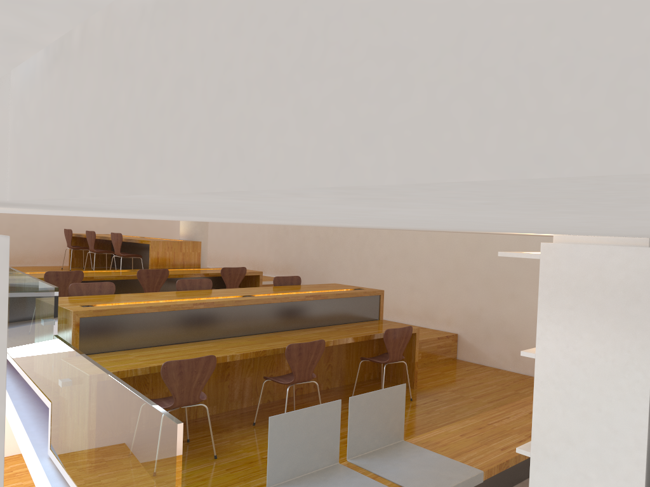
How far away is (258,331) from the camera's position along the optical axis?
4.89 metres

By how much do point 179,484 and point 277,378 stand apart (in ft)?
7.04

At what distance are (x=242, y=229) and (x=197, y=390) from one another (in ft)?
22.7

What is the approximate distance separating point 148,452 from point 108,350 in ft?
5.88

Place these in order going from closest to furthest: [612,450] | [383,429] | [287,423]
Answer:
1. [612,450]
2. [287,423]
3. [383,429]

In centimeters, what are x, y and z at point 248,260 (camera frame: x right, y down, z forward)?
(-139, 32, 1024)

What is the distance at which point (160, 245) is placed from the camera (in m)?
7.62

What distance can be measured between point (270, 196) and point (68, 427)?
3.71 metres

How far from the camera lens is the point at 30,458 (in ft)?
13.1

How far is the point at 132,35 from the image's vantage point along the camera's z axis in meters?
0.27

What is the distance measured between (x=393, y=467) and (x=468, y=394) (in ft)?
9.12

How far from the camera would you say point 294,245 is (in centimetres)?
928

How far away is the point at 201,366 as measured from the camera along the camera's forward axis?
3.60 meters

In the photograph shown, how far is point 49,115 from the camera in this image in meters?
0.36

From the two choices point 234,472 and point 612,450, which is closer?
point 612,450

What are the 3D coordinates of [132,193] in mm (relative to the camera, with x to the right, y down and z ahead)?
(-91, -24, 266)

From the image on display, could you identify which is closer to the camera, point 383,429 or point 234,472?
point 383,429

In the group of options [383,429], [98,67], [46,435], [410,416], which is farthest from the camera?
[410,416]

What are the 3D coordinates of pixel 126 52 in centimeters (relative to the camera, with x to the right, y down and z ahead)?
(-10, -9, 27)

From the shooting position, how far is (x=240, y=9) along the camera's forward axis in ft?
0.66

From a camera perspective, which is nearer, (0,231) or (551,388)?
(551,388)

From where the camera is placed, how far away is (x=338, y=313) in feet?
18.2

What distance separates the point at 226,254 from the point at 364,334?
6178 mm
